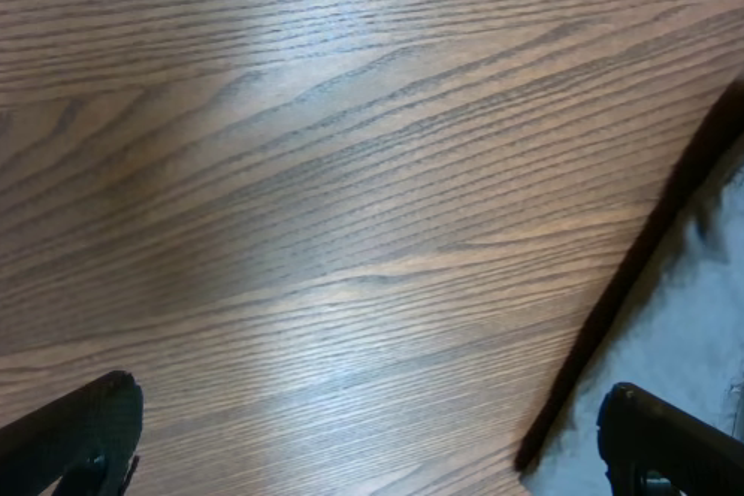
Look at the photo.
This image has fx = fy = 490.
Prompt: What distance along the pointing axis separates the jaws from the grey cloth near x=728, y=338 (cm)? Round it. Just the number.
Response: 20

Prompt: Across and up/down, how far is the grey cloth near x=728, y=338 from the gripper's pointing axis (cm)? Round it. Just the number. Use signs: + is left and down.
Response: [-25, 14]

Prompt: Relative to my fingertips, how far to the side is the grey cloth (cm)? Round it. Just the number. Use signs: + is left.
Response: -25

